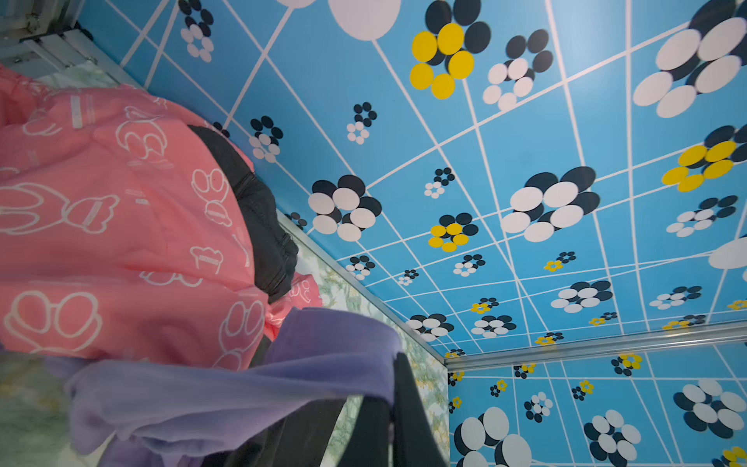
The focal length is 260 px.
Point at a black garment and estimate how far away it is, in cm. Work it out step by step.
Position in the image: (276, 250)
Endpoints: (221, 135), (287, 292)
Size in the image = √((287 - 221)² + (292 - 135)²) = 170 px
Actual size ≈ 26.4 cm
Distance from the camera = focal length · actual size / size in the image = 260 · 26.4 / 170 = 40.4 cm
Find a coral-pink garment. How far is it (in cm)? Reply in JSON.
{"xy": [128, 258], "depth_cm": 22.3}
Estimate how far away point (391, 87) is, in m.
0.392
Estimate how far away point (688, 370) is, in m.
0.656
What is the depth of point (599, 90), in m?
0.365
